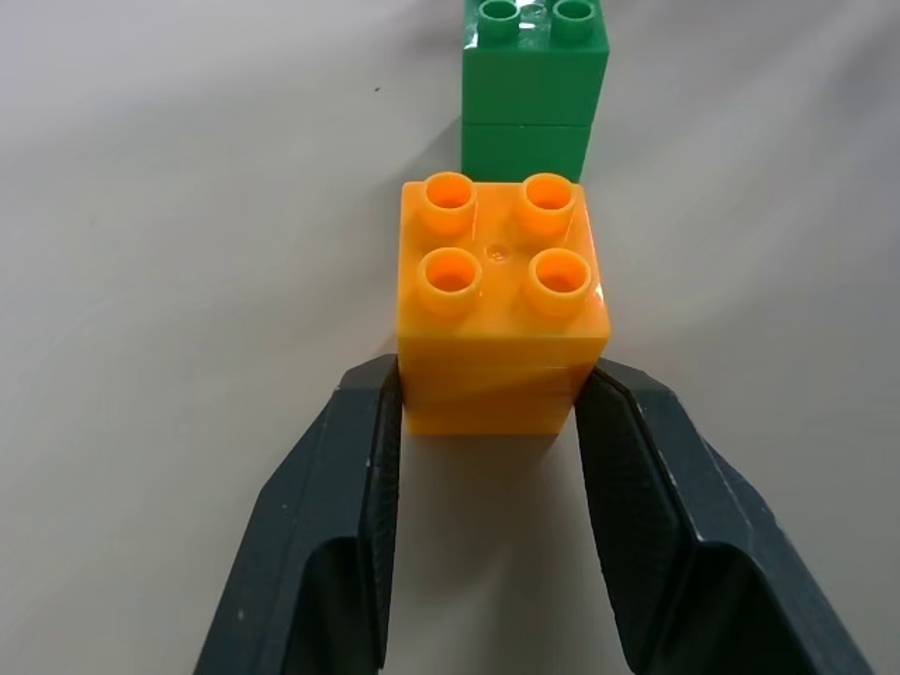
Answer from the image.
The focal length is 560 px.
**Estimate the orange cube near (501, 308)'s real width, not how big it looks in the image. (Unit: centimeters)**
3.2 cm

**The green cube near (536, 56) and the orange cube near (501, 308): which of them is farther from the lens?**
the green cube

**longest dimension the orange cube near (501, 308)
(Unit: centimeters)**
4.7 cm

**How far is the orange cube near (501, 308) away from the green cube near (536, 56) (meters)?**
0.068 m

